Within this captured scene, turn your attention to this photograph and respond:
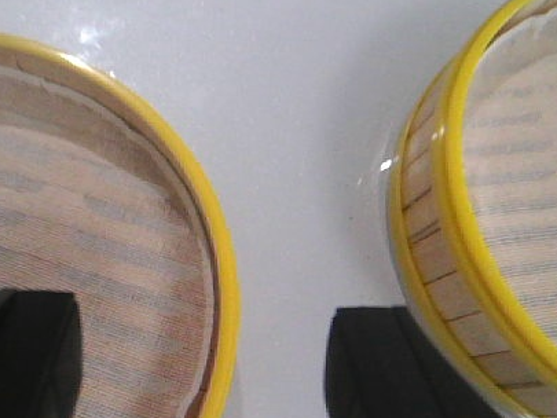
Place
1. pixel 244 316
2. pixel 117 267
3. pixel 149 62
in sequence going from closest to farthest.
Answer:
pixel 117 267, pixel 244 316, pixel 149 62

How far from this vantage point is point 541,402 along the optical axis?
0.28 meters

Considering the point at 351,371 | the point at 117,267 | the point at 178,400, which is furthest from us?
the point at 117,267

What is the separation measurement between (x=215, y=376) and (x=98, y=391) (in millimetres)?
56

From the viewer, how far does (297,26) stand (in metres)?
0.35

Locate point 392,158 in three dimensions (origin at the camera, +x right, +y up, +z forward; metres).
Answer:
(0.056, 0.025, 0.339)

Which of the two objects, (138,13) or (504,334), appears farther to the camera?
(138,13)

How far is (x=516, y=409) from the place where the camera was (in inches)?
11.85

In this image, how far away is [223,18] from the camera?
1.145ft

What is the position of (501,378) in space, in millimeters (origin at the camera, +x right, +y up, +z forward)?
(91, -70, 293)

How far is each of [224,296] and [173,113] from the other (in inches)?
4.61

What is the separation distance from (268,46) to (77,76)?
0.11 m

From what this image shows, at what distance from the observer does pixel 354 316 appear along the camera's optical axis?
110 millimetres

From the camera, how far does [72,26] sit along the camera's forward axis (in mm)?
333

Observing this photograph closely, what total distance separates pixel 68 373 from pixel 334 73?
272 mm

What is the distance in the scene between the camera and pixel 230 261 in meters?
0.25

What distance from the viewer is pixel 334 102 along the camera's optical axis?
346mm

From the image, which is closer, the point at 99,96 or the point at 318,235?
the point at 99,96

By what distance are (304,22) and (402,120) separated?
0.07 metres

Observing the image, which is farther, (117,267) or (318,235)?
(318,235)

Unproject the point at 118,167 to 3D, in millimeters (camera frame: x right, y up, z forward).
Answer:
(-71, 19, 295)

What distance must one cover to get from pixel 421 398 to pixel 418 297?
0.731 ft

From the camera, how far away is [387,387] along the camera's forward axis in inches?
3.70
